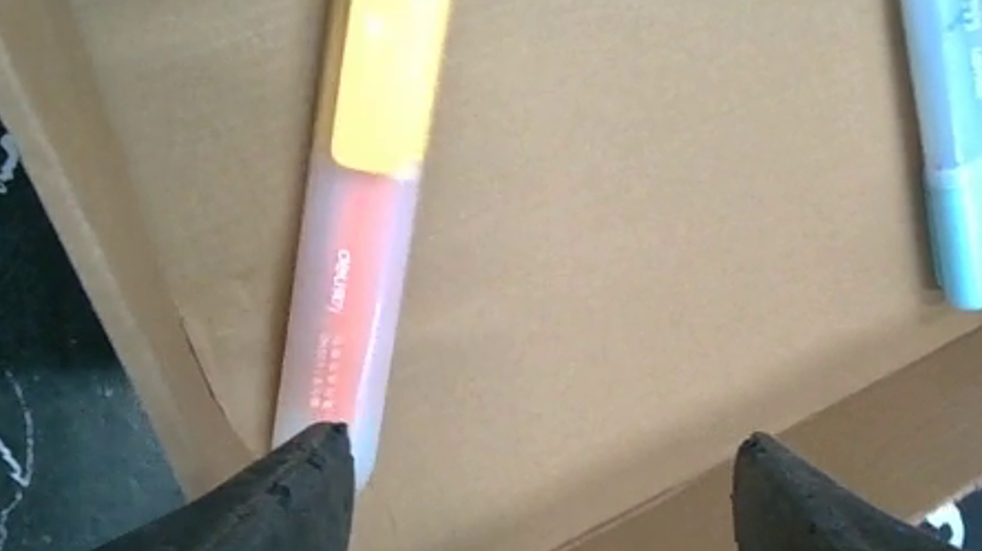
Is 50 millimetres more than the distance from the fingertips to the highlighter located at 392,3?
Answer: No
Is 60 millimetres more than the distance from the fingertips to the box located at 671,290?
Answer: No
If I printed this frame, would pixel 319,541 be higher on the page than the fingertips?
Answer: No
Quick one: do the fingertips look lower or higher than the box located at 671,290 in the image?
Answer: Lower
